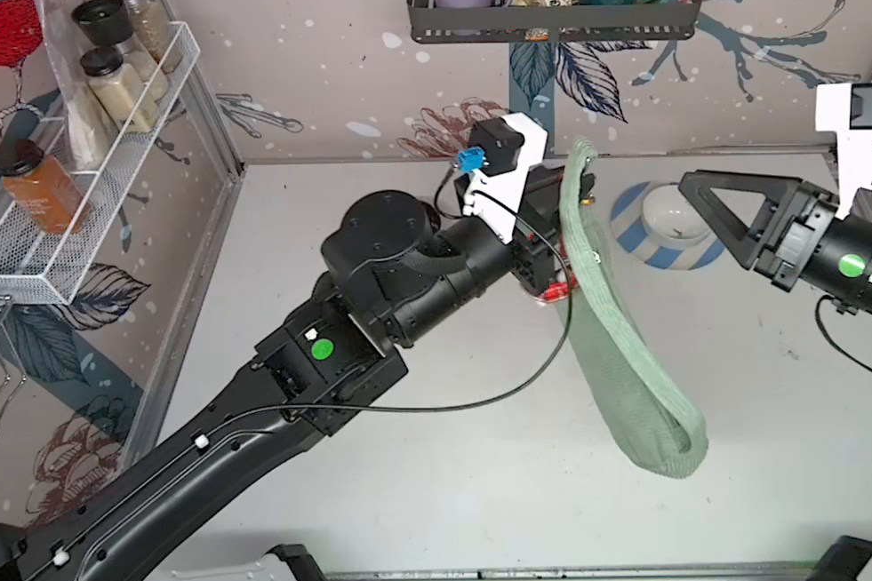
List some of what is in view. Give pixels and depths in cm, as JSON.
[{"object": "white spice jar", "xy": [105, 69], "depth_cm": 75.7}, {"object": "orange spice jar", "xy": [36, 181], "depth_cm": 66.3}, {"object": "brown spice jar", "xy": [153, 24], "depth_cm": 86.1}, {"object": "white wire shelf", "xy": [47, 266], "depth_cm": 63.1}, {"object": "black lid spice jar", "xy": [101, 20], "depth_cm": 78.1}]
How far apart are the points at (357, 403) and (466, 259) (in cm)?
12.8
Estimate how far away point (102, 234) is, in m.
0.72
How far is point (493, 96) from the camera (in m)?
1.20
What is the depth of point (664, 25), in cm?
91.1
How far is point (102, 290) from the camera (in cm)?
90.5
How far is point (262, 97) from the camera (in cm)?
117.5
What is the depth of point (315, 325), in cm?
45.9
